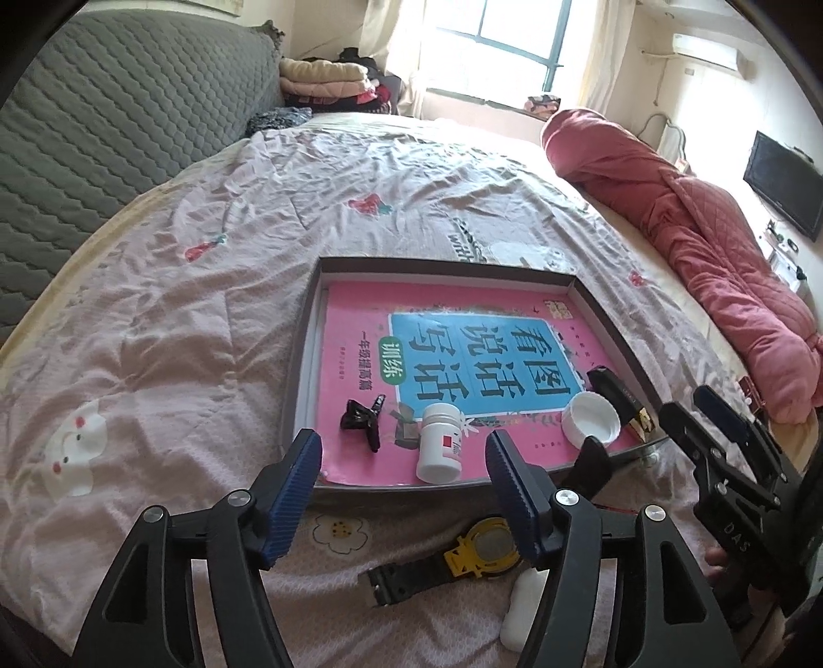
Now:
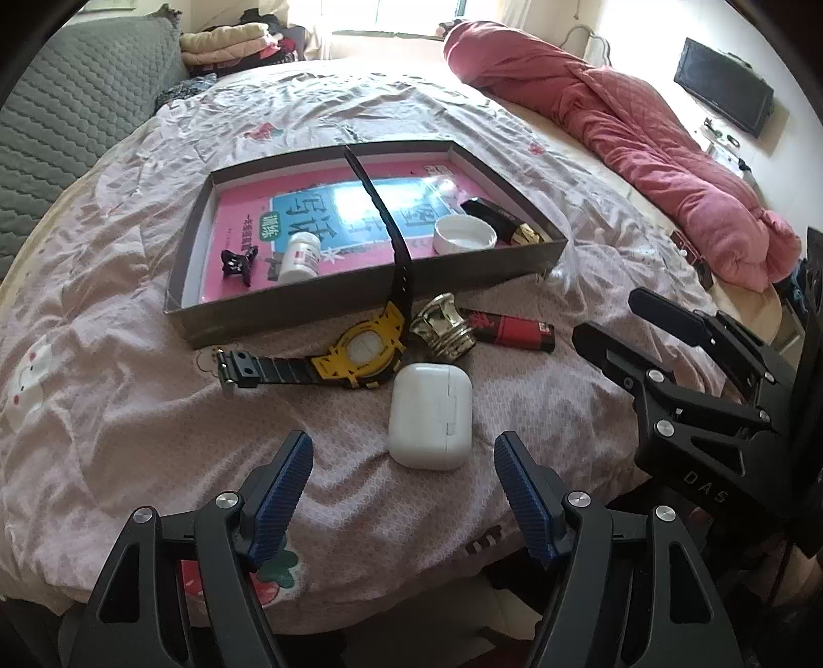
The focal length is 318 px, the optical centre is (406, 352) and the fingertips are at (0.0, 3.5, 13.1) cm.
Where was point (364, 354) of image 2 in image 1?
[493, 552]
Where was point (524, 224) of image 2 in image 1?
[643, 409]
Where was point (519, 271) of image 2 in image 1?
[629, 458]
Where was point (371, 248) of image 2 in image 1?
[505, 423]
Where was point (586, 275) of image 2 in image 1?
[678, 458]
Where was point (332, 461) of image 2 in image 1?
[448, 644]
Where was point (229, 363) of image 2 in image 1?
[381, 582]
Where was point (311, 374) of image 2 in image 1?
[445, 573]
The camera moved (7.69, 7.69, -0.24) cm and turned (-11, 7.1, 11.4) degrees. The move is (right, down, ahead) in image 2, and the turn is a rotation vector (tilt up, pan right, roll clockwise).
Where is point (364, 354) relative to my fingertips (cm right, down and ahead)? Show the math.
In image 1: (493, 552)
Lens distortion: too large to triangulate
Estimated depth ~ 19.1 cm
Right of the camera = (x - centre x) * depth / focal length = (364 - 406) * 19.1 / 318 = -2.5 cm
Down from the camera = (y - centre y) * depth / focal length = (354 - 352) * 19.1 / 318 = 0.1 cm
Offset = (right, down, depth) - fingertips = (-2.5, 0.1, 19.1) - (0.0, 3.5, 13.1) = (-2.5, -3.4, 6.0) cm
Between the fingers? no
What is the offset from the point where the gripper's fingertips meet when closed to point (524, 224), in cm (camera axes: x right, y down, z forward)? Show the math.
In image 1: (643, 409)
Lens distortion: too large to triangulate
Estimated depth ~ 24.5 cm
Right of the camera ~ 10.2 cm
Down from the camera ~ -11.0 cm
Offset = (right, down, depth) - fingertips = (10.2, -11.0, 24.5) - (0.0, 3.5, 13.1) = (10.2, -14.5, 11.4) cm
Between the fingers? no
